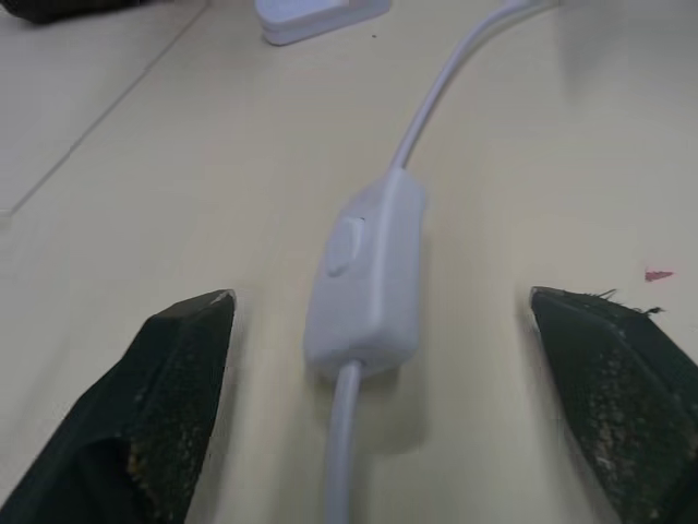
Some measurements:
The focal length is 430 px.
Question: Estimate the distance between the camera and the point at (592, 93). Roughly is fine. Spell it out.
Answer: sixteen centimetres

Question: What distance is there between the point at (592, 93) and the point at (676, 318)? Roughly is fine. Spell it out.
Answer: nine centimetres

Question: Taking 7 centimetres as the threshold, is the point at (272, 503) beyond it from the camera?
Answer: yes

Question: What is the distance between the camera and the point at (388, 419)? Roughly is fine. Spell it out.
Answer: ten centimetres

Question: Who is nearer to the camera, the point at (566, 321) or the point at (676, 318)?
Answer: the point at (566, 321)

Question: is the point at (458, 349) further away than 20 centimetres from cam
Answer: no

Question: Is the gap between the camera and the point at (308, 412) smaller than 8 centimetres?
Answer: no

